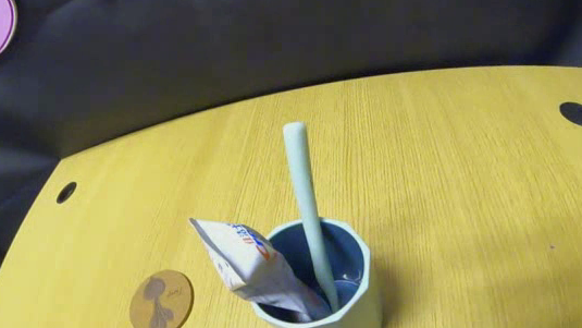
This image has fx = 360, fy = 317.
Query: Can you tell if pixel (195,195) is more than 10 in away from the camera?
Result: yes
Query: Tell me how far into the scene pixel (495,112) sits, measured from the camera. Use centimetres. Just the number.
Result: 39.8
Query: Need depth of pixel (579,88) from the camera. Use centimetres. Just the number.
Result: 39.1
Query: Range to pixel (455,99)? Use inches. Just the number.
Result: 17.4
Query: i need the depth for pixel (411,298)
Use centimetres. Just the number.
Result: 24.8
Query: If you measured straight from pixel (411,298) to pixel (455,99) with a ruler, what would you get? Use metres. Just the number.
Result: 0.325
